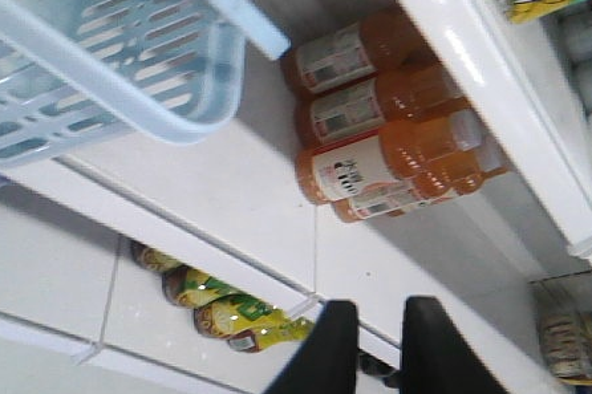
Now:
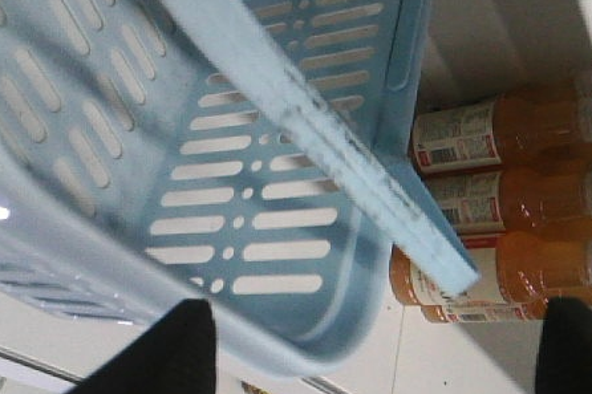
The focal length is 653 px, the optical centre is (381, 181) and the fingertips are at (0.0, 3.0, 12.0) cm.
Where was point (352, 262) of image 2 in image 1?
[213, 79]
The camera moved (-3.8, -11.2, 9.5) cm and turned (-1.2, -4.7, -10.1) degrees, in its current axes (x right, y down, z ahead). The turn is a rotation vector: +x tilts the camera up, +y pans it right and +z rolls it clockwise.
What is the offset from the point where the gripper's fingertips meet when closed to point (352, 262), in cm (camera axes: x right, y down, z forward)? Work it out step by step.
Same point in image 1: (213, 79)
Lens distortion: small
Without the rotation = (213, 79) rotated by (1.2, 4.7, 10.1) degrees = (290, 44)
Shift in y = 44 − 262 = -218 px
Pixels from centre = 44 − 181 = -137 px
Depth = (focal length × move down − pixels from centre × move ahead) / shift = (653 × (-11.2) − (-137) × 9.5) / (-218) = (-7313.6 − (-1301.5)) / (-218) = -6012.1 / (-218) = 27.6 cm
Right of the camera = (x − centre x) × depth / focal length = (352 − 381) × 27.6 / 653 = -1.2 cm
Down from the camera = (y − centre y) × depth / focal length = (262 − 181) × 27.6 / 653 = 3.4 cm
From the fingertips = (right, down, depth) − fingertips = (-1.2, 3.4, 27.6) − (0.0, 3.0, 12.0) = (-1.2, 0.4, 15.6) cm
Would the fingertips close on that exact spot? no
